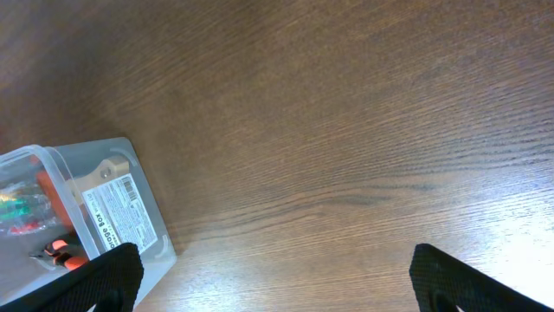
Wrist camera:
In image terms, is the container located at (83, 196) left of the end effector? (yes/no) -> yes
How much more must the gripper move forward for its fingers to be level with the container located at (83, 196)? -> around 13.6 centimetres
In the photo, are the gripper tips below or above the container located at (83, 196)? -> below
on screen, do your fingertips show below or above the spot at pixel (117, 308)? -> above
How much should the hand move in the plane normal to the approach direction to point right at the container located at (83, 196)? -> left: 17.0 centimetres / down: 6.5 centimetres
